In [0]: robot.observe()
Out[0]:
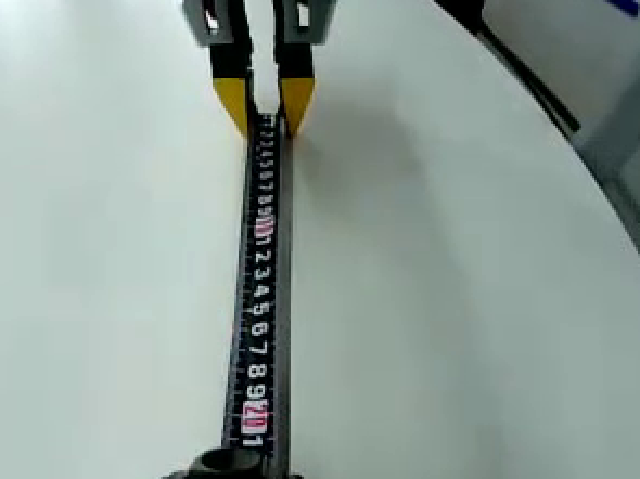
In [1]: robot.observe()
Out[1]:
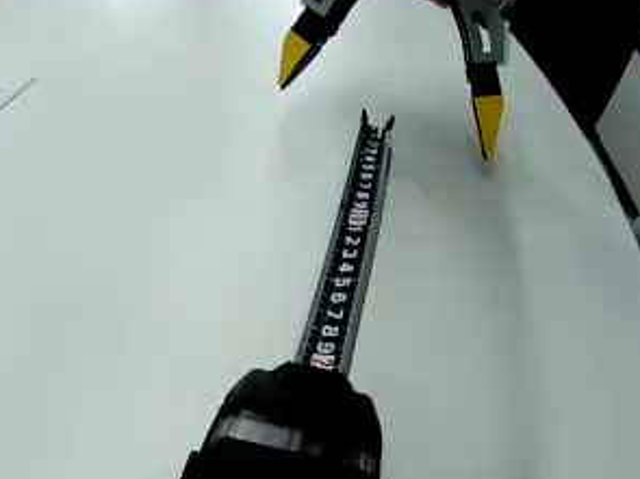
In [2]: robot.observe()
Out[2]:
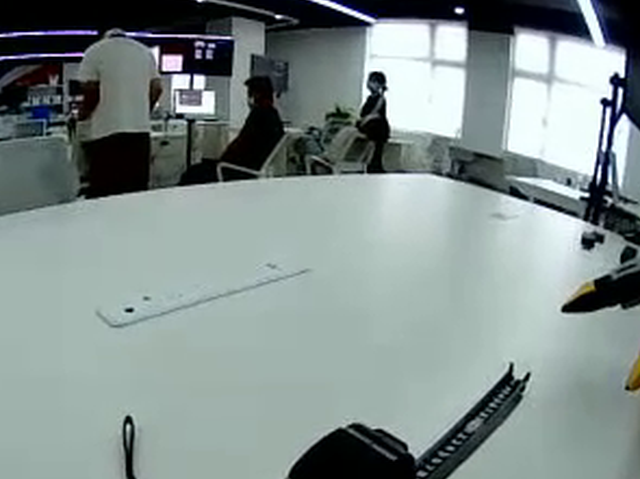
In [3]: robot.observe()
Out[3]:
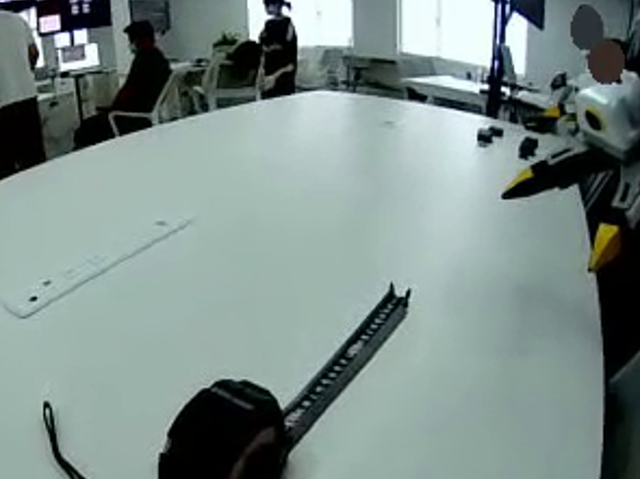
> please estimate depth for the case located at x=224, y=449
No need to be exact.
about 216 millimeters
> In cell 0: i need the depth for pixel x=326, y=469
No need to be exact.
about 155 millimeters
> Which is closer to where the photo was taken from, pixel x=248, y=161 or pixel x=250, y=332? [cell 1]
pixel x=250, y=332
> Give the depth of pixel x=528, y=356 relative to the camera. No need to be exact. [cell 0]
about 197 millimeters
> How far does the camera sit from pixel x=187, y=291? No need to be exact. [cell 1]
about 216 millimeters
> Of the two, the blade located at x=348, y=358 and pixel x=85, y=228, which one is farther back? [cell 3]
pixel x=85, y=228
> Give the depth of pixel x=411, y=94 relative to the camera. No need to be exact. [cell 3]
about 3426 millimeters
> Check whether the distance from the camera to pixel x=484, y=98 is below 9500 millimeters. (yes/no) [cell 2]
yes
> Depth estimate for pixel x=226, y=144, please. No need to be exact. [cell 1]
about 314 millimeters
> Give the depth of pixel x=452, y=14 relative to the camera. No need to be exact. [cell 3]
about 5025 millimeters
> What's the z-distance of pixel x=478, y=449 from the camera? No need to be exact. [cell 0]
about 164 millimeters
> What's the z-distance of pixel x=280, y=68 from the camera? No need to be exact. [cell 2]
about 4795 millimeters
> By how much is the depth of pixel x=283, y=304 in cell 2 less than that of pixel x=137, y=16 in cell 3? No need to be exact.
3450 millimeters
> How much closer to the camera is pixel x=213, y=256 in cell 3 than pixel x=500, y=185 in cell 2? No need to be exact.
4824 millimeters
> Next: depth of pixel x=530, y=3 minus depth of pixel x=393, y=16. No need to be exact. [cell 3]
about -3443 millimeters
